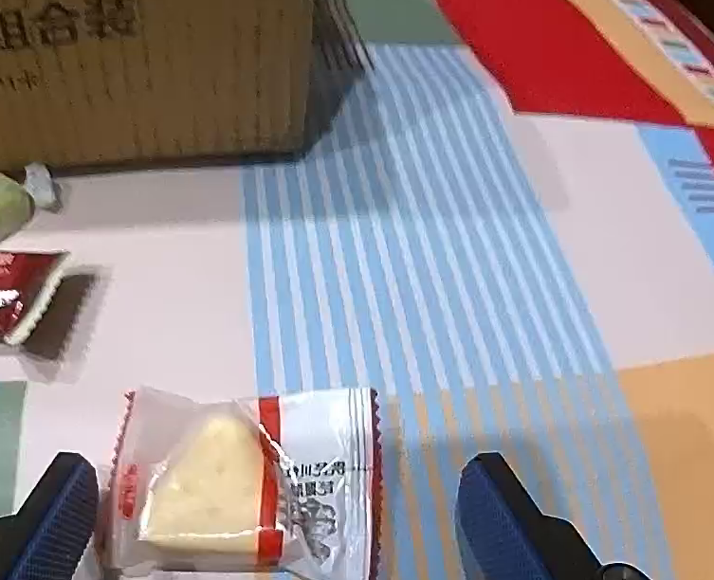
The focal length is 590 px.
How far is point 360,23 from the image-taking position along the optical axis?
0.846 ft

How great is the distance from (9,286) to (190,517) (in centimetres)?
7.3

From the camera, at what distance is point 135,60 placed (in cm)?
14.4

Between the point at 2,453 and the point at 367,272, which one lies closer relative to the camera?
the point at 2,453

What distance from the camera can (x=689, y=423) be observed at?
148 mm

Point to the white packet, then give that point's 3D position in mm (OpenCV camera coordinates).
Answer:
(246, 479), at (-22, 39, 114)

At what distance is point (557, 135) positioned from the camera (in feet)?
0.722

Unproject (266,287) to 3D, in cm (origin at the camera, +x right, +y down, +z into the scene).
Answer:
(-2.4, -0.1, 15.8)

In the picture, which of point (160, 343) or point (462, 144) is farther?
point (462, 144)

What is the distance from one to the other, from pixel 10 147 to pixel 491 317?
6.06 inches

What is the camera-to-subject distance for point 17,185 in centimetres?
15.8

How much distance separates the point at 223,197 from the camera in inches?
6.93

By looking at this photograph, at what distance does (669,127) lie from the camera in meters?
0.241

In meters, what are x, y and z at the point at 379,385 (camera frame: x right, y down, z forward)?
(0.006, 0.024, 0.144)

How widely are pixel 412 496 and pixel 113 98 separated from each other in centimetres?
13.4

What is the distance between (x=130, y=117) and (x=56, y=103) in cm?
2.3

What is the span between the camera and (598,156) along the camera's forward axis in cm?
21.5

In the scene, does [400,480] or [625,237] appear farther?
[625,237]
